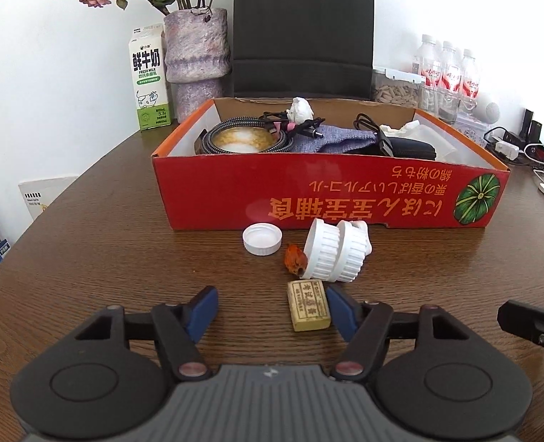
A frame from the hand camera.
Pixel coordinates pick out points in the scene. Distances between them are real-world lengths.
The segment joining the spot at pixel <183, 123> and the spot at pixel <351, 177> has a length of 17.5cm.
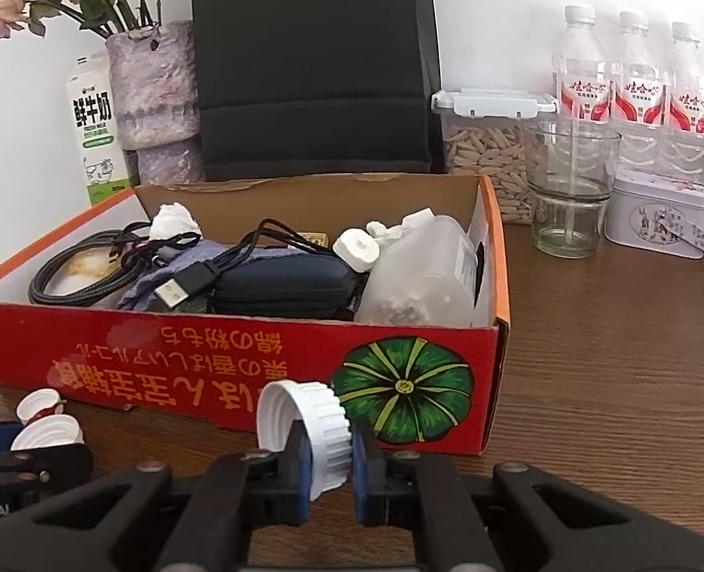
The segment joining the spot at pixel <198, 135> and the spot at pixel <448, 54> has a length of 31.0cm.
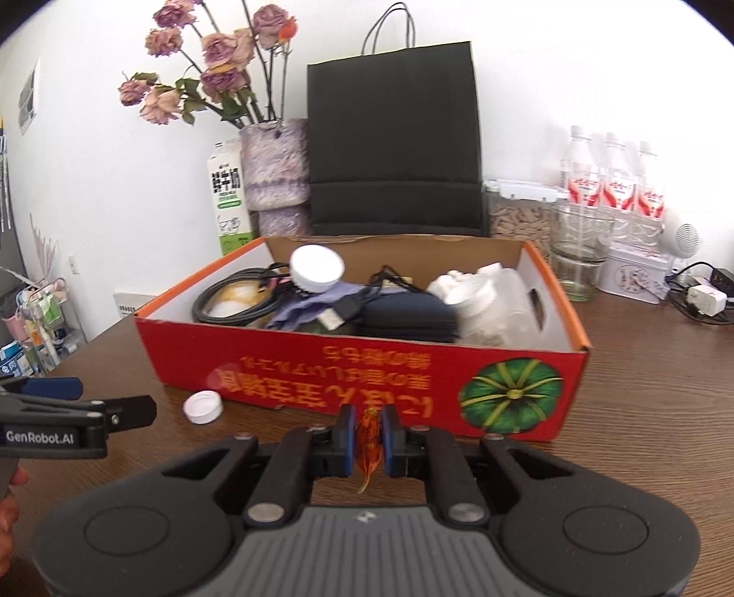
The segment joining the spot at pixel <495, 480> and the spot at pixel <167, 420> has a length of 25.0cm.
